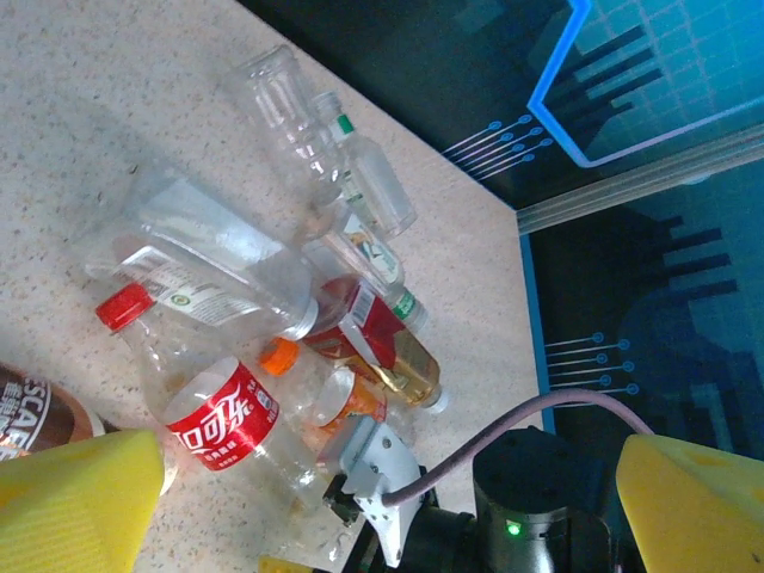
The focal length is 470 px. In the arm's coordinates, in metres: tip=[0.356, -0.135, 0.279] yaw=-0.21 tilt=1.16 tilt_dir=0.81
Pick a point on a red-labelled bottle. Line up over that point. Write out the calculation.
Red-labelled bottle: at (228, 412)
Where the gripper would land: (17, 475)
Gap right in the picture ~ 0.087 m
Gap up in the picture ~ 0.040 m
Picture right, in the arm's axes = (cos(yaw), sin(yaw)) = (cos(-0.21), sin(-0.21)) = (0.978, -0.208)
Picture up, in the arm's axes = (-sin(yaw), cos(yaw)) = (0.208, 0.978)
Move = gap right * picture right + gap up * picture up = 0.087 * (0.978, -0.208) + 0.040 * (0.208, 0.978) = (0.093, 0.021) m
Target = tip + move = (0.356, -0.135) + (0.093, 0.021) = (0.449, -0.114) m
Distance to move = sqrt(0.093**2 + 0.021**2) = 0.095 m
Lined up already (within 0.02 m)? 0.095 >= 0.02, so no
